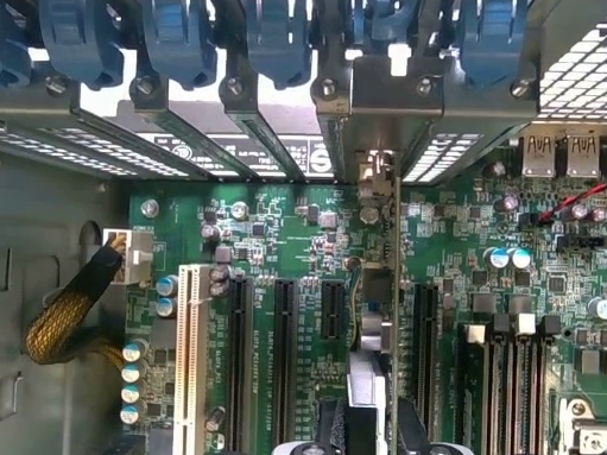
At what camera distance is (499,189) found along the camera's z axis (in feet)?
0.66

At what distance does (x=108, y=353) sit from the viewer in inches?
8.35

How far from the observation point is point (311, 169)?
7.78 inches

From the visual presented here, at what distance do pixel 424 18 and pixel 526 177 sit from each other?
0.428ft

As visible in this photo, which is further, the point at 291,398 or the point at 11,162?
the point at 291,398

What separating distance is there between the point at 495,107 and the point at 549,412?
0.16m

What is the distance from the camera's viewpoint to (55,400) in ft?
0.60

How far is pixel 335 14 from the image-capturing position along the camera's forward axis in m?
0.10

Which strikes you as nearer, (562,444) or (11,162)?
(11,162)

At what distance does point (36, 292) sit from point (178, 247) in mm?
62

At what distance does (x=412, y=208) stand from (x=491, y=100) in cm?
11.2

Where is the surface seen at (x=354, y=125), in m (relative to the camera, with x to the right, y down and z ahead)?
(0.012, -0.024, 0.109)

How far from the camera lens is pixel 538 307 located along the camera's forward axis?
19.9 centimetres

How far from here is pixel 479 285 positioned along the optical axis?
202mm

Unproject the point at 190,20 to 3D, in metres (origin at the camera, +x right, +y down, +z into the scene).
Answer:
(-0.021, -0.039, 0.090)

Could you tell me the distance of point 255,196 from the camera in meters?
0.21

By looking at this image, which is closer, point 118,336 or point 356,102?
point 356,102

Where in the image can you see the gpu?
(392, 302)
